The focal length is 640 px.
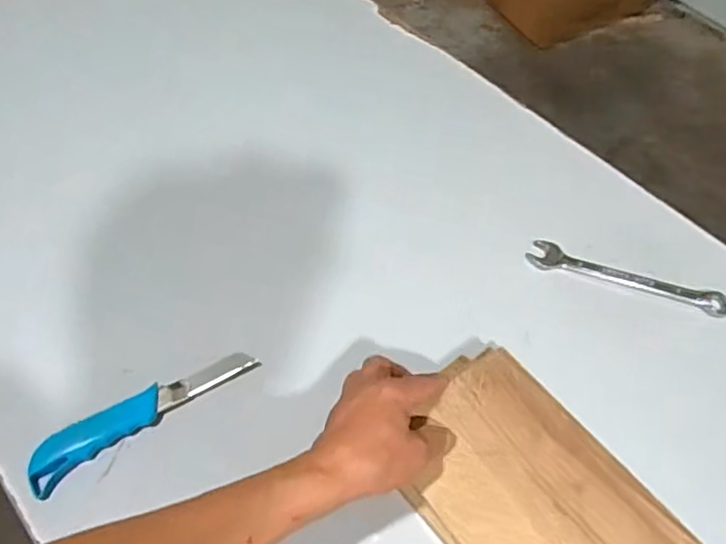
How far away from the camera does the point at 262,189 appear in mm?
791

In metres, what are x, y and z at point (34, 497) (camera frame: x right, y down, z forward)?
(-0.280, 0.193, 0.534)

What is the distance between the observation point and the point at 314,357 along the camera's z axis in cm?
61.6

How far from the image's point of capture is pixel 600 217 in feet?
2.43

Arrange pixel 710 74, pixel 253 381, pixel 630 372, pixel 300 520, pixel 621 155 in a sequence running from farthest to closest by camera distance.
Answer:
pixel 710 74
pixel 621 155
pixel 630 372
pixel 253 381
pixel 300 520

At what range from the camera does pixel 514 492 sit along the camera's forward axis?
507mm

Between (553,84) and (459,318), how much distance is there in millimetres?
1805

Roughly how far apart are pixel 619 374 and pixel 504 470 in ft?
0.70

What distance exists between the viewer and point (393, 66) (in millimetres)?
872

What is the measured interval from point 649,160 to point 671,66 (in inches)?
21.02

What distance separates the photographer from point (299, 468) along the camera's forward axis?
0.42 metres

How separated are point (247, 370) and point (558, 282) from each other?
0.33 m

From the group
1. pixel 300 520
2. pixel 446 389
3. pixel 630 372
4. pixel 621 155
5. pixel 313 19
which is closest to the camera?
pixel 300 520

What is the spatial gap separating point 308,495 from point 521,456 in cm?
19.1

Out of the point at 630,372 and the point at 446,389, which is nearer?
the point at 446,389

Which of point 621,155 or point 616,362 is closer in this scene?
point 616,362

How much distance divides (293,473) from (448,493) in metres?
0.14

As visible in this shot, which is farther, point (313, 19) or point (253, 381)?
point (313, 19)

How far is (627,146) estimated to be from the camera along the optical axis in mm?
1989

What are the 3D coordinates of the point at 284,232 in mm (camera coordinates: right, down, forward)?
(-95, -48, 779)

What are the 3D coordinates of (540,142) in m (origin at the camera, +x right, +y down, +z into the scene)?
(0.214, -0.157, 0.796)

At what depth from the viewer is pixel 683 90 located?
2.20m

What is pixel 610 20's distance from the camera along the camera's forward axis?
2519mm
